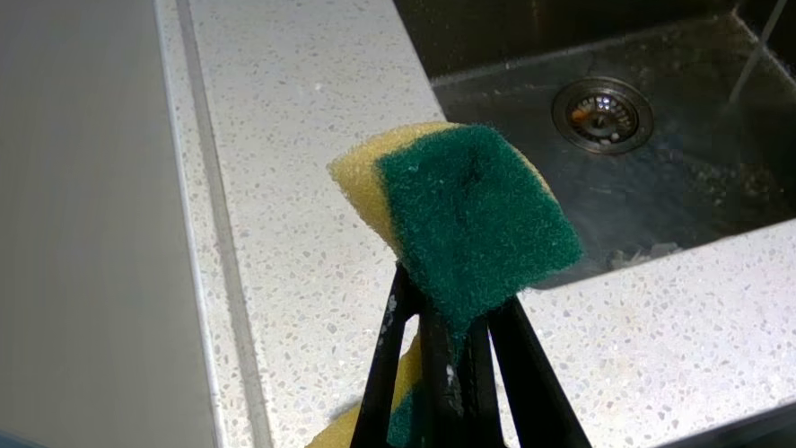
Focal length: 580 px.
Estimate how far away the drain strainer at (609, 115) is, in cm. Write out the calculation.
True size ≈ 11.3 cm
Opposite edges: (553, 115), (651, 115)
Size in the image = 651 − 553 = 98 px
Depth = focal length × true size / size in the image = 580 × 11.3 / 98 = 66.9 cm
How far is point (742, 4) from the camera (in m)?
0.705
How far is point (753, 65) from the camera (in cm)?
69.2
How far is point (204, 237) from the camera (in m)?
0.293
